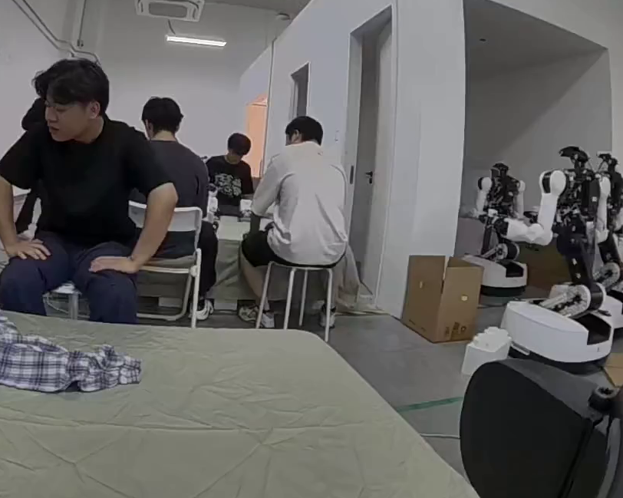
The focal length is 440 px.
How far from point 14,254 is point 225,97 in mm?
8103

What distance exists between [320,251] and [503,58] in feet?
11.237

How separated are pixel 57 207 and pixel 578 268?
2568mm

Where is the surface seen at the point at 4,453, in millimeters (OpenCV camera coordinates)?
(-402, 319, 477)

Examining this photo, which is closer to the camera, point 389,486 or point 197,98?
point 389,486

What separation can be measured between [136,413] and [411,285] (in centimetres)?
239.1

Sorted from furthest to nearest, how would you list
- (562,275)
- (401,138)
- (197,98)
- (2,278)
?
(197,98), (562,275), (401,138), (2,278)

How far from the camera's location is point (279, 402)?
2.686ft

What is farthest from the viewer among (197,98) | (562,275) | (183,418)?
(197,98)

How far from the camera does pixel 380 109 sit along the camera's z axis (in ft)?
12.048

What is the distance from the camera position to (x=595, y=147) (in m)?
3.675

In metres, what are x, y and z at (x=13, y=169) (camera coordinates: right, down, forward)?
(-1.015, -0.238, 1.234)

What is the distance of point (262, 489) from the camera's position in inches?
22.12

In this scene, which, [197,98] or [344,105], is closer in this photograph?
[344,105]

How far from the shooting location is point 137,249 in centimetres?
136.0

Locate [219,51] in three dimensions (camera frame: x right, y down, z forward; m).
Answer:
(-1.866, -4.175, 8.443)

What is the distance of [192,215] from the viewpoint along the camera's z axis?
6.402ft

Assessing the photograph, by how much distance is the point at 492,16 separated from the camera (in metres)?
3.150

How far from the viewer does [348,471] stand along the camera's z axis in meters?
0.627

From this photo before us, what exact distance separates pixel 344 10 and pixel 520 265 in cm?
294.4

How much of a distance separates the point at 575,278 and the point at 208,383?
2.211m

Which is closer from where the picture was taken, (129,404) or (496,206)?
(129,404)

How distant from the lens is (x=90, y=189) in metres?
1.325
